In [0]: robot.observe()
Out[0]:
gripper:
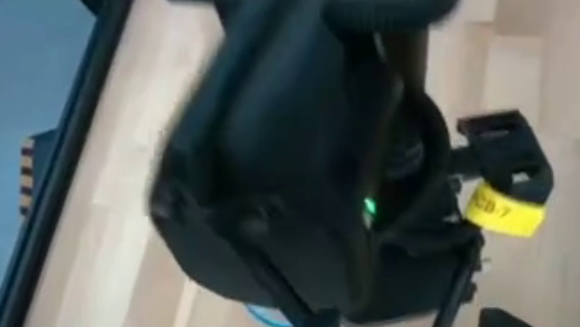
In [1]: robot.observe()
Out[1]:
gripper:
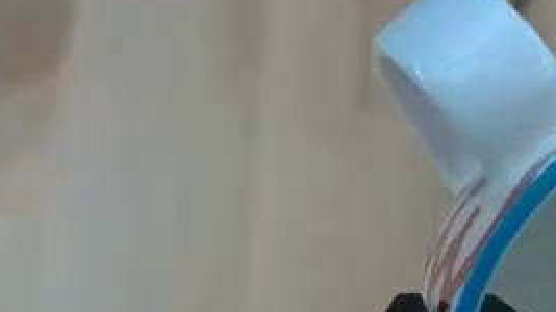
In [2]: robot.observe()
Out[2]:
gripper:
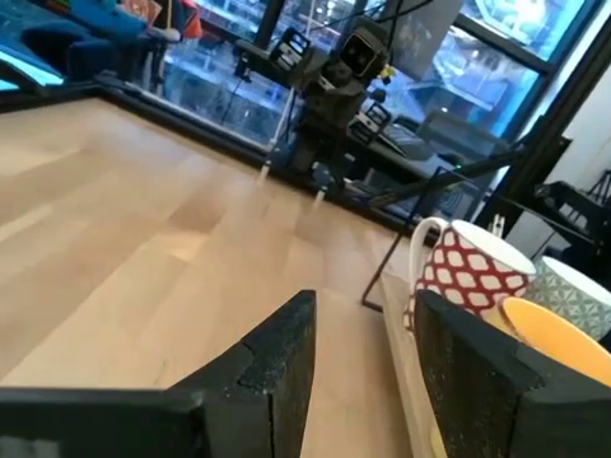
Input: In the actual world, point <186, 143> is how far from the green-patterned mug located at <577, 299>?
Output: Close to 24.1 inches.
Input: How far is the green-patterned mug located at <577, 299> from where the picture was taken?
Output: Maybe 12.8 inches.
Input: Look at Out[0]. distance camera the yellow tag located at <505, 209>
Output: Looks like 10.7 inches.
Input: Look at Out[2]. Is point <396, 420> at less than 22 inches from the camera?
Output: yep
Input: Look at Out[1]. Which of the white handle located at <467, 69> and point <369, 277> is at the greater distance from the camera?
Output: Point <369, 277> is deeper.
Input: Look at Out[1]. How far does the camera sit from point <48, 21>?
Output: About 13.9 inches from the camera.
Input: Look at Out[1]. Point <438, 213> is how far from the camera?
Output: Its depth is about 12.1 inches.
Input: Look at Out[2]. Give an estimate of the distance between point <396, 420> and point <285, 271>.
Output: That's roughly 8.0 inches.
